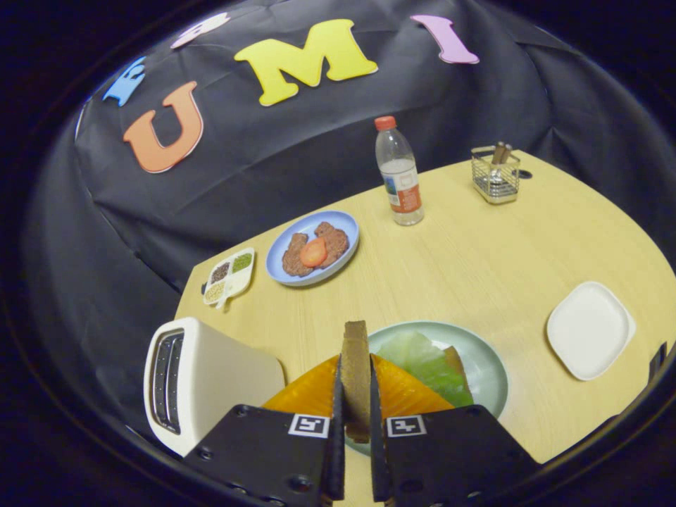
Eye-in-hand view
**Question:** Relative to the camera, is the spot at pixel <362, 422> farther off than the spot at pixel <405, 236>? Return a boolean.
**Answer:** false

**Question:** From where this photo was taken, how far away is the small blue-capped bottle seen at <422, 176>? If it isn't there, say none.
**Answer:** none

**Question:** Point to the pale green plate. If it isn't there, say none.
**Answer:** <485, 366>

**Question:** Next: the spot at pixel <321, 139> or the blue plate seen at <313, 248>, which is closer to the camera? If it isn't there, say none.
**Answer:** It looks like the blue plate seen at <313, 248> is nearer.

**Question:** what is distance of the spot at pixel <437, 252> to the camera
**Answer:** Roughly 35 centimeters from the viewpoint.

